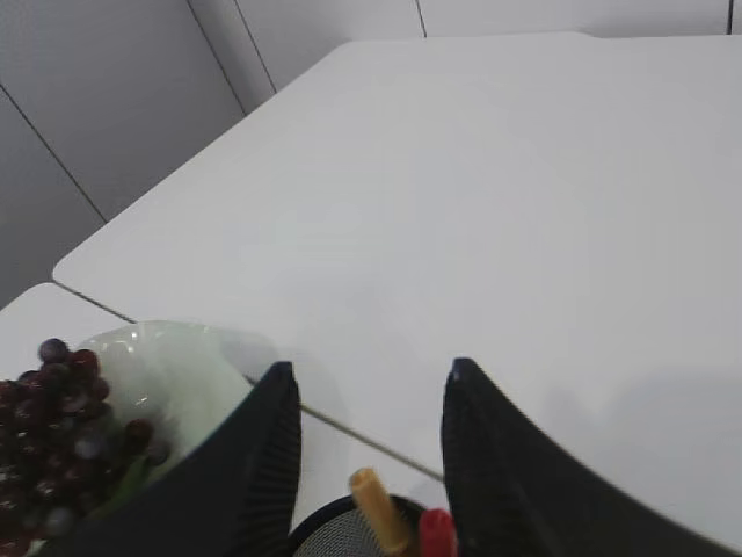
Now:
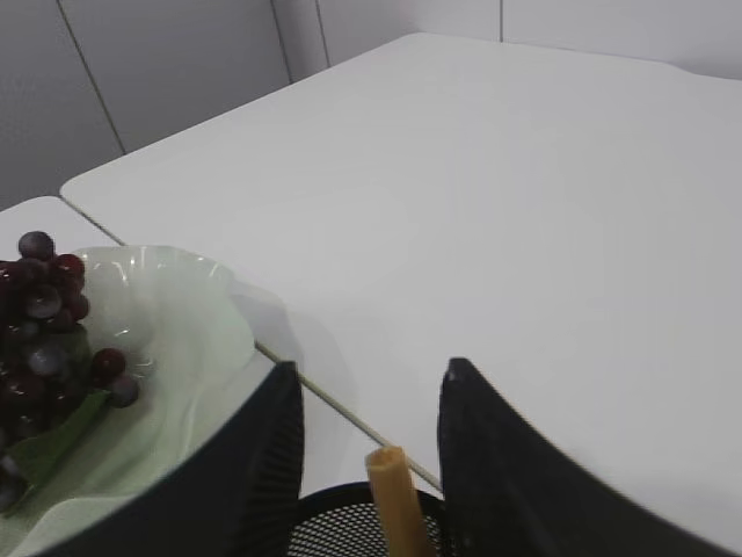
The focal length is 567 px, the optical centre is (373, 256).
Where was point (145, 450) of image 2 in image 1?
hidden
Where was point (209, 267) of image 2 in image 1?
[200, 330]
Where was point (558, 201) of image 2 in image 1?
[491, 194]
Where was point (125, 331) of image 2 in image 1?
[144, 398]
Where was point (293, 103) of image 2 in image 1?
[245, 141]
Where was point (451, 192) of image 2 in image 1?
[399, 203]
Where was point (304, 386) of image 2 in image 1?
[302, 409]
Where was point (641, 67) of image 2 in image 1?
[550, 40]
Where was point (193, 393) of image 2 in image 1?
hidden
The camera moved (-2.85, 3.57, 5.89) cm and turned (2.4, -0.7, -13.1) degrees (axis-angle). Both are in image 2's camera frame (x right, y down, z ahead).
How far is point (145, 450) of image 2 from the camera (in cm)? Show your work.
Match in image 1: hidden, so can't triangulate
Estimated depth ≈ 31.6 cm
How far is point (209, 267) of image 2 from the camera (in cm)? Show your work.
Match in image 1: (200, 330)
Lens distortion: small
With the camera's turn undone = (200, 330) rotated by (-2.4, 0.7, 13.1) degrees = (192, 313)
Disparity in y = 313 - 267 = 46 px
Pixels from centre = 313 - 256 = 57 px
Depth = (focal length * move down - pixels from centre * move ahead) / disparity = (567 * 3.57 - 57 * 5.89) / 46 = (2024.19 - 335.73) / 46 = 1688.46 / 46 = 36.7 cm
